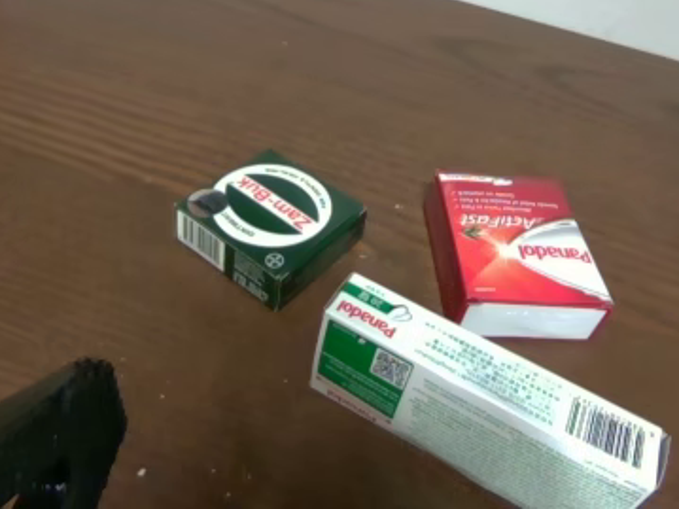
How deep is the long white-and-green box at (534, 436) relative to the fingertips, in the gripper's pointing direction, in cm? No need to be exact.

About 7 centimetres, forward only.

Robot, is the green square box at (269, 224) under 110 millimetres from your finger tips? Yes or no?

no

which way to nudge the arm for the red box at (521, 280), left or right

The answer is right.

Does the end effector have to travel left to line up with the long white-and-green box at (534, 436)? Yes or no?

no

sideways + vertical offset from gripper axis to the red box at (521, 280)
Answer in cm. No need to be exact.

The gripper should go 6 centimetres right and 10 centimetres down.

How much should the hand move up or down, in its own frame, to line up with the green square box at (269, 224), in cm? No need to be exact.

Shift 7 centimetres down.

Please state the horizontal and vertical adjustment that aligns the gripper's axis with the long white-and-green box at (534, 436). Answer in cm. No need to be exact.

Move 4 centimetres right and 9 centimetres down.

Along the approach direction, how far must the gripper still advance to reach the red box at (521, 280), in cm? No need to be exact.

16 centimetres more.

